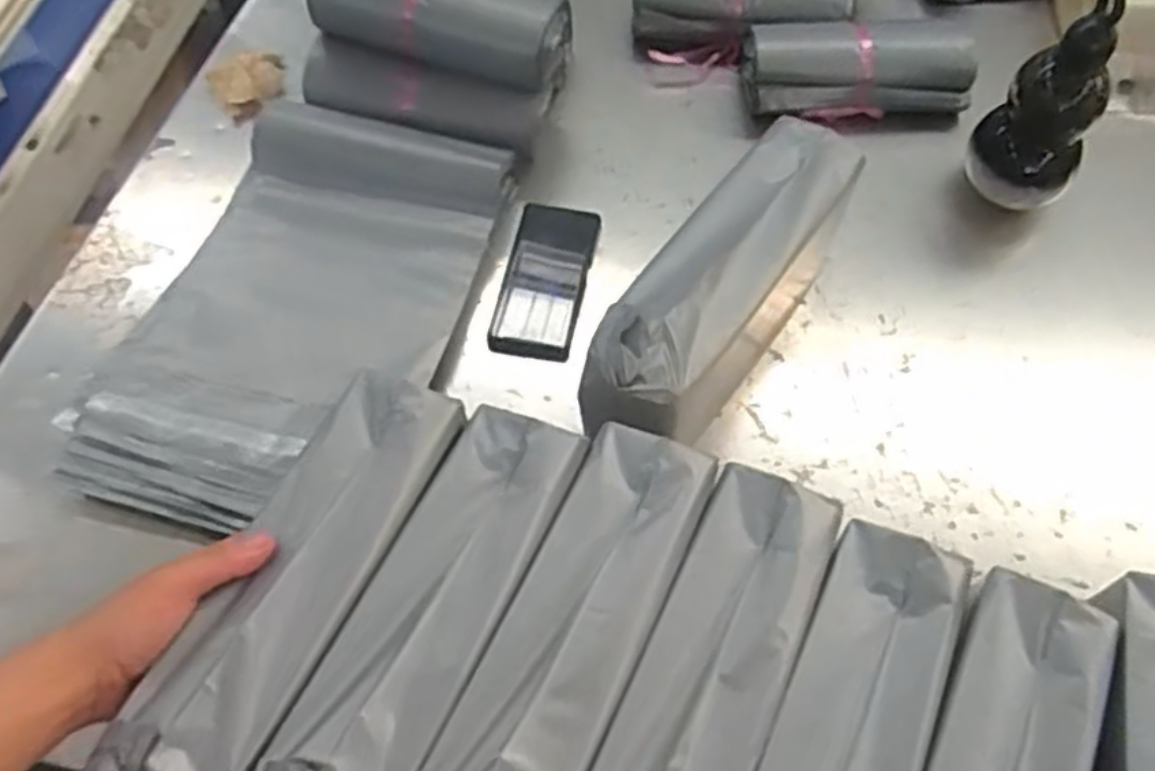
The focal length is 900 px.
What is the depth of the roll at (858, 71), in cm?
94.4
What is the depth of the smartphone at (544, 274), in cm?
84.1
